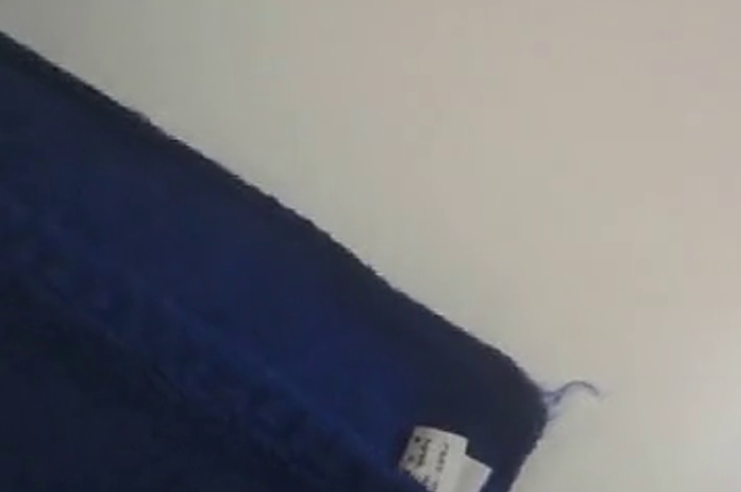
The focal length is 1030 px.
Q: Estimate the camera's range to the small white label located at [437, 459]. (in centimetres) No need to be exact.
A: Approximately 23 cm.
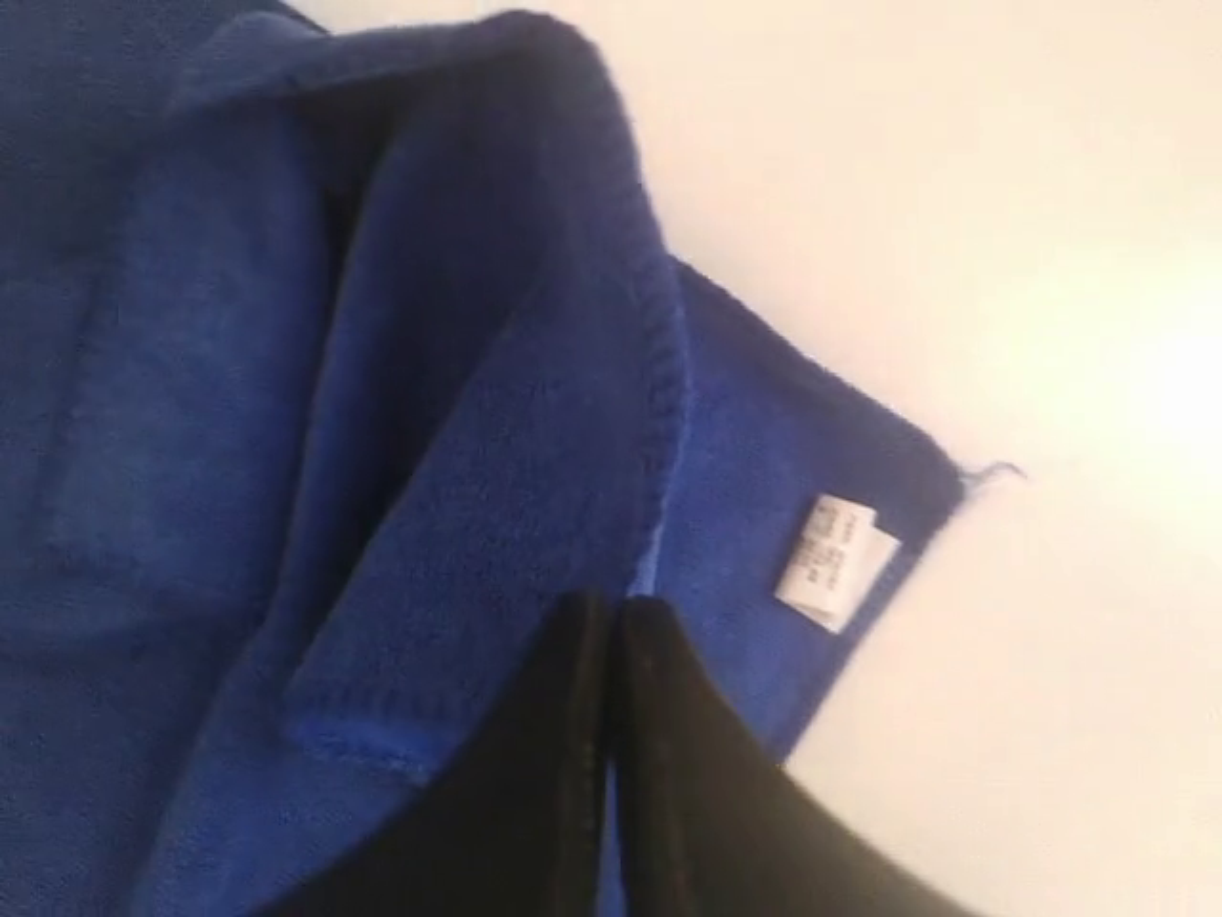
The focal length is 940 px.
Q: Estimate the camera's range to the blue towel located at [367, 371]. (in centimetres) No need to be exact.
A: Approximately 19 cm.
